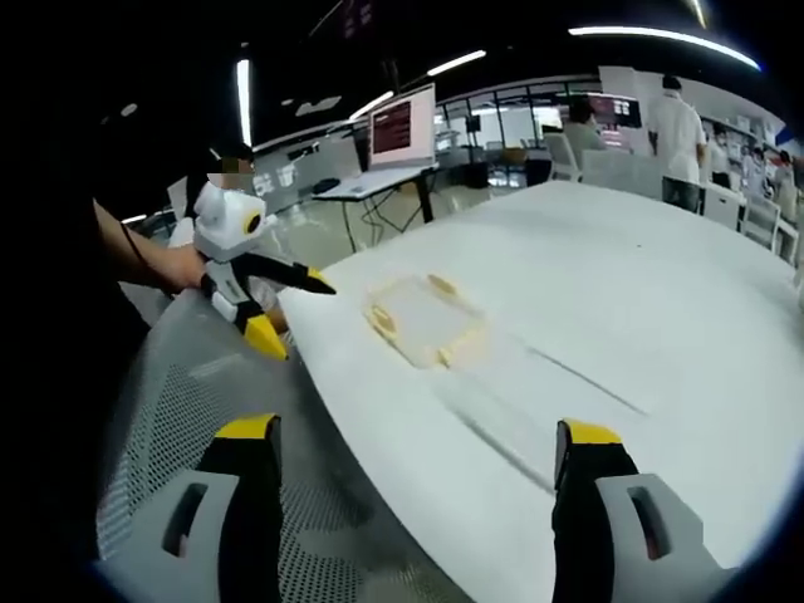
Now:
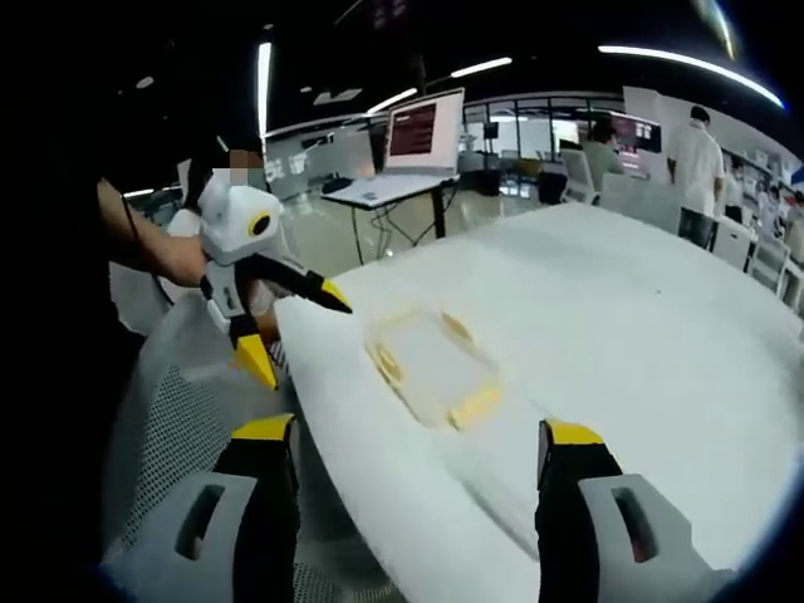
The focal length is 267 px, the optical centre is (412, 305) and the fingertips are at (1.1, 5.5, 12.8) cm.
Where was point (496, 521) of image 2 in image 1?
[493, 444]
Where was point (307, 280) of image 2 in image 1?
[293, 270]
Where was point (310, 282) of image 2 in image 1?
[297, 271]
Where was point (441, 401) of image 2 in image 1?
[432, 347]
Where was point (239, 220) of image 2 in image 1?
[234, 221]
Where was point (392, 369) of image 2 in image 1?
[386, 323]
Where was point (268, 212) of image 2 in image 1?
[259, 212]
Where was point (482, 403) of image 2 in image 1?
[470, 344]
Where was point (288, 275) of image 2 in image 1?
[278, 269]
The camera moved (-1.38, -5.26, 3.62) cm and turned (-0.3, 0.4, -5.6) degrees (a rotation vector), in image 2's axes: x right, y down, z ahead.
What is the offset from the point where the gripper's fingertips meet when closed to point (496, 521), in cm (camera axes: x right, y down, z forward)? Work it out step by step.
Match in image 1: (493, 444)
Lens distortion: too large to triangulate
Estimated depth: about 15.1 cm
Right of the camera: about 6.6 cm
Down from the camera: about 17.1 cm
Offset = (right, down, depth) - fingertips = (6.6, 17.1, 15.1) - (1.1, 5.5, 12.8) = (5.5, 11.6, 2.3) cm
Would the fingertips close on that exact spot? no
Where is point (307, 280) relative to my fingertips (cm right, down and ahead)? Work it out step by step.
Match in image 1: (293, 270)
Lens distortion: too large to triangulate
Estimated depth: about 27.9 cm
Right of the camera: about -11.7 cm
Down from the camera: about -2.8 cm
Offset = (right, down, depth) - fingertips = (-11.7, -2.8, 27.9) - (1.1, 5.5, 12.8) = (-12.8, -8.3, 15.1) cm
Would the fingertips close on that exact spot? no
